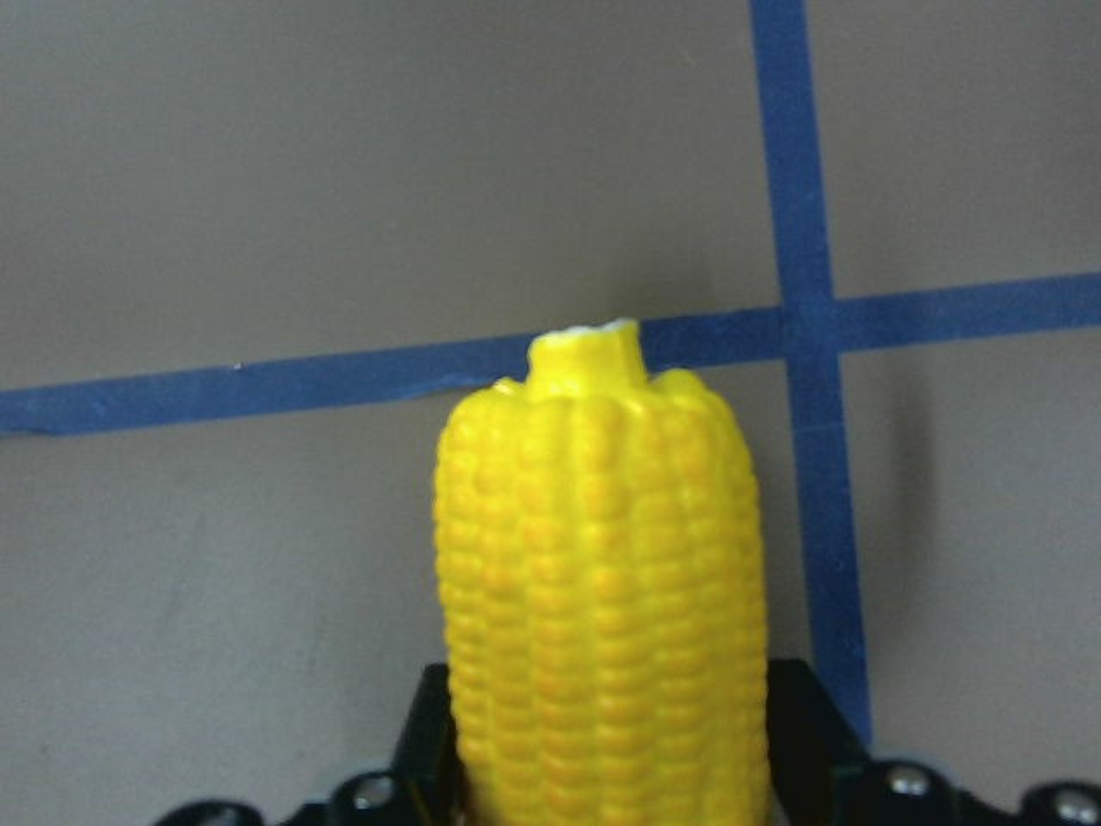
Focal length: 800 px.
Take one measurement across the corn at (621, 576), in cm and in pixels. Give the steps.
Actual span: about 4.9 cm
Opposite edges: (442, 587), (761, 569)
Span in pixels = sqrt((761 - 442)^2 + (587 - 569)^2) = 320 px
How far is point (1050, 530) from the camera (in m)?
0.153
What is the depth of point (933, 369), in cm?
15.1
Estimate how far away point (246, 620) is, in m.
0.157
